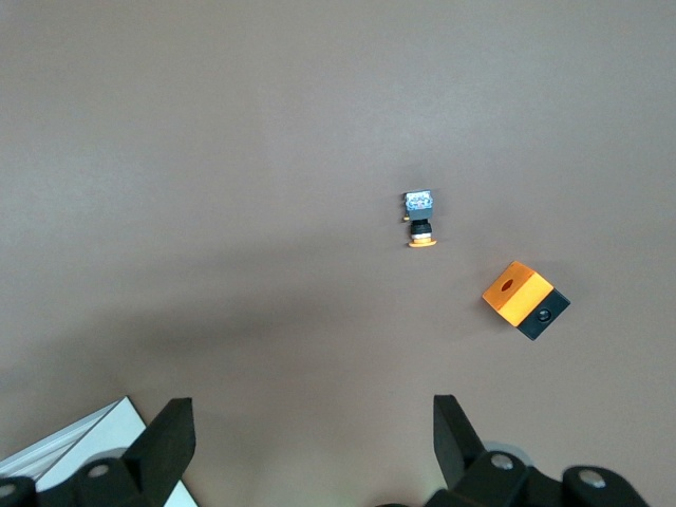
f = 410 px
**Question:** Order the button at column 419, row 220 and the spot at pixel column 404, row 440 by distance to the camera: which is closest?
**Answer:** The button at column 419, row 220.

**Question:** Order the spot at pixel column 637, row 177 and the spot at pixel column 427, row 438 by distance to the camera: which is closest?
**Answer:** The spot at pixel column 637, row 177.

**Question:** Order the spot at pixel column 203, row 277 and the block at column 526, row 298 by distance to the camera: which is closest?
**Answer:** The block at column 526, row 298.

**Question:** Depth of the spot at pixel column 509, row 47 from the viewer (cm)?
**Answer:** Approx. 53.5 cm.

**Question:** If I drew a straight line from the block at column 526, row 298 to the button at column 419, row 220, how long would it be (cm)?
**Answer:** Approx. 17.4 cm.

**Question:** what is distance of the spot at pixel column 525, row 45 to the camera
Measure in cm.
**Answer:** Approx. 53.3 cm.

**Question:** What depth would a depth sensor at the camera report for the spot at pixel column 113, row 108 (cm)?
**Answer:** Approx. 57.8 cm.

